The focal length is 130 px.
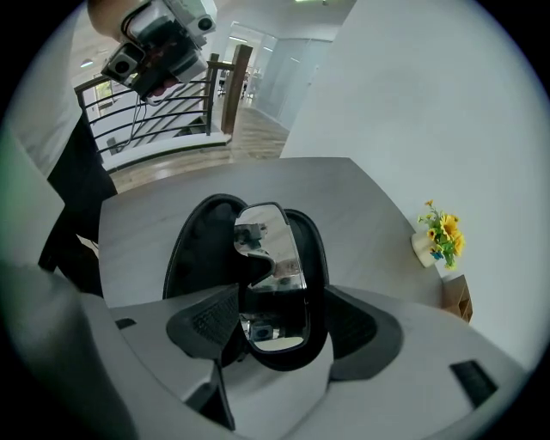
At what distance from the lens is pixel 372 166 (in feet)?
1.544

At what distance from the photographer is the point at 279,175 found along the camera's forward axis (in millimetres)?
261

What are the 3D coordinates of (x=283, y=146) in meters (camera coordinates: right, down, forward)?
(0.101, -1.252, 2.015)

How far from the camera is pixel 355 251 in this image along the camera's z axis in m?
0.216

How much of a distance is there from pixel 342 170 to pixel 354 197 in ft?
0.430

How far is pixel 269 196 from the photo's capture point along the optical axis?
21.8 cm

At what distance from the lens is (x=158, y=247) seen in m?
0.117

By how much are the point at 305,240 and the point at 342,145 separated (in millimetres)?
632

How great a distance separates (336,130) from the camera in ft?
1.719

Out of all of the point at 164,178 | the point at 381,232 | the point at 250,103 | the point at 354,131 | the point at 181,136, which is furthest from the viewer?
the point at 250,103

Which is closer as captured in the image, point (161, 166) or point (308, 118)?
point (308, 118)

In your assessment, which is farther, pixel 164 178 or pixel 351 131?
pixel 351 131

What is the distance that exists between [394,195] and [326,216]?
465 mm

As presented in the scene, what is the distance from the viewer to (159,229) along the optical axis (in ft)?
0.419

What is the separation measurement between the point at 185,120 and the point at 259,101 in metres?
2.590

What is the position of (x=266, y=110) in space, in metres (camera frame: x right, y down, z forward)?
(-0.273, -2.912, 2.818)

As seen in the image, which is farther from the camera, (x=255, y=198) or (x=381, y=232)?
(x=381, y=232)

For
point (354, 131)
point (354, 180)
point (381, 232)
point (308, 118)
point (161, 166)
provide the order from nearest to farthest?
point (381, 232) < point (354, 180) < point (354, 131) < point (308, 118) < point (161, 166)

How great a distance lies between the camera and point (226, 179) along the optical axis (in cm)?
20.8

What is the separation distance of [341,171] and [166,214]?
0.468 meters

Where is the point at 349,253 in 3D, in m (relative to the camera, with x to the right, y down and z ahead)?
(0.127, 0.057, 0.209)

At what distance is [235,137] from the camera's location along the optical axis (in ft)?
5.641

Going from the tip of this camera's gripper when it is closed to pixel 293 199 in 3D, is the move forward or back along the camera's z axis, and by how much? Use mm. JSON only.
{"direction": "forward", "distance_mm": 127}

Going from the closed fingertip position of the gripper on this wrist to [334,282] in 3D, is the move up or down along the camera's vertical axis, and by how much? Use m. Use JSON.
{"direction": "down", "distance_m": 0.036}

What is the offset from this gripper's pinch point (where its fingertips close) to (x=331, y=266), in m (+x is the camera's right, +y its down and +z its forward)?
(0.089, 0.017, 0.076)

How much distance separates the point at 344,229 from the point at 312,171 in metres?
0.172

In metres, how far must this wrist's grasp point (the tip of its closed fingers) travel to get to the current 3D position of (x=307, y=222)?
0.066
